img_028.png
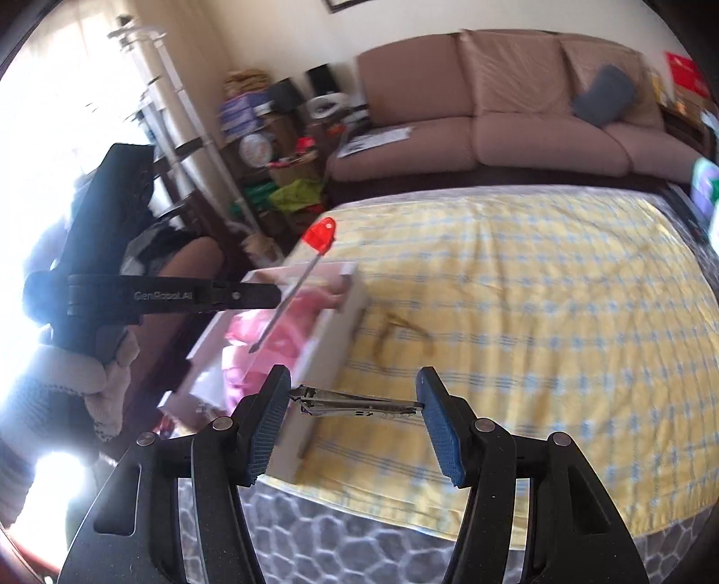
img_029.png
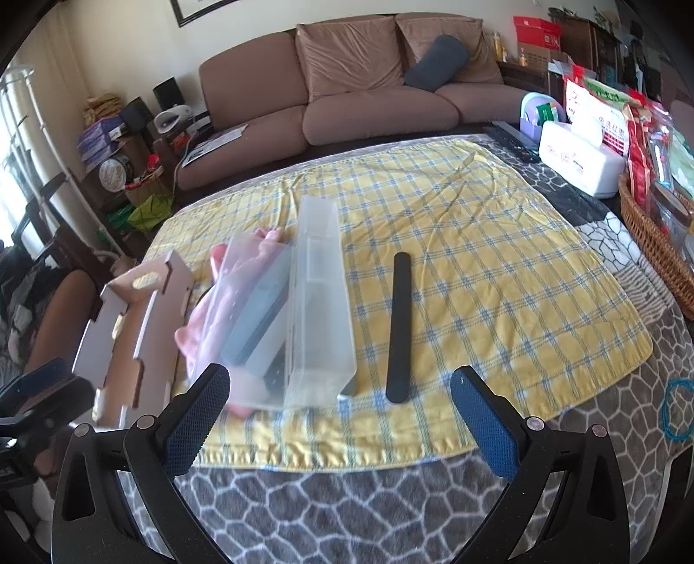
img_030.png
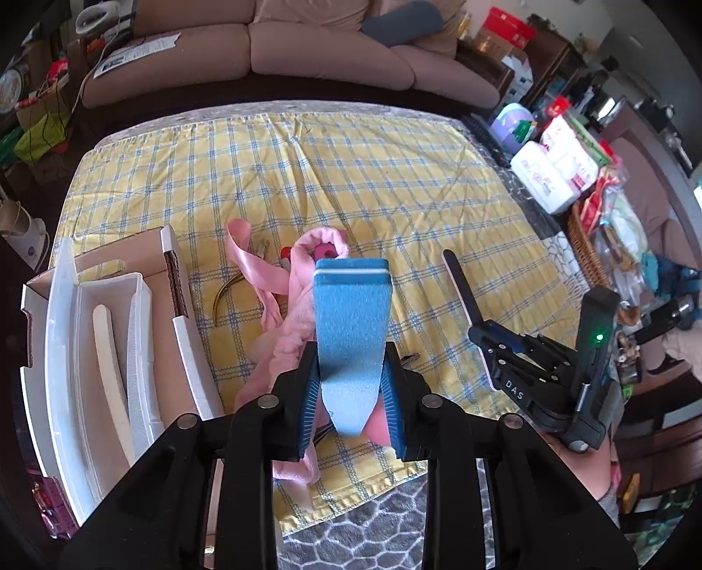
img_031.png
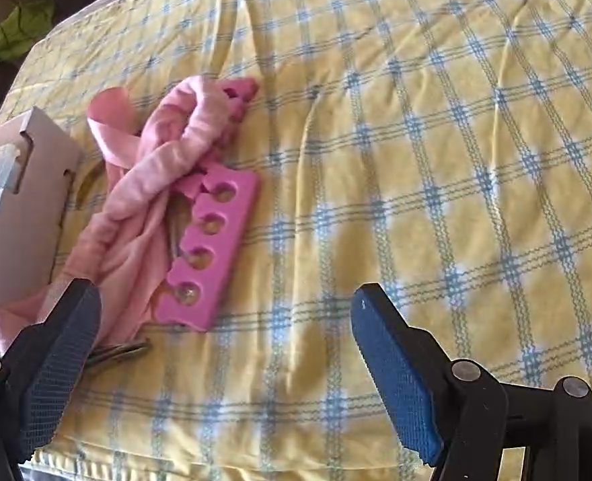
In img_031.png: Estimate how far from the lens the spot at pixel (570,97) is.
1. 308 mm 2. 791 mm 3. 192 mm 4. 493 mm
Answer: 3
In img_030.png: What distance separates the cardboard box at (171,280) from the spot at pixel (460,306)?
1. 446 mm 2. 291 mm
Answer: 2
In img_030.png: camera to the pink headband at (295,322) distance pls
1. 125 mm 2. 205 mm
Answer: 2
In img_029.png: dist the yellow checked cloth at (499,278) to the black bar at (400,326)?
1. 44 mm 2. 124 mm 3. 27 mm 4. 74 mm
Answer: 2
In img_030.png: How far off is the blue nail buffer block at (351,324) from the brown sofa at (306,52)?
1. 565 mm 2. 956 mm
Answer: 2
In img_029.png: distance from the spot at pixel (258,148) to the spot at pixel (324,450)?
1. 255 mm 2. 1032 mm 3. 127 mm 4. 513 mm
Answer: 2
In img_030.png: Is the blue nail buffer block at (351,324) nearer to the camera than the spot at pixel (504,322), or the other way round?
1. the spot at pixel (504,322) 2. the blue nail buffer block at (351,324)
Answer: 2
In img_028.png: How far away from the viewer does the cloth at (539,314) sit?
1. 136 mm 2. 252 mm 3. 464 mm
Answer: 2
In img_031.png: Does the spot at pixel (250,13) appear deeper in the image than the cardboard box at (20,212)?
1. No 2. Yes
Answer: 2
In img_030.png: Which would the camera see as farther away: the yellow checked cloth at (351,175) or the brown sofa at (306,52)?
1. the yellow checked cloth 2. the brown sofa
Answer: 2
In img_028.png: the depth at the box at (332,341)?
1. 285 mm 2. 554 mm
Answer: 1
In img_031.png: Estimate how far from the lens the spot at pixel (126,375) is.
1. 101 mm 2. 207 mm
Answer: 2
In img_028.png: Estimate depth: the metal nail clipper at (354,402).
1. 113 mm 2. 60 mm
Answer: 1
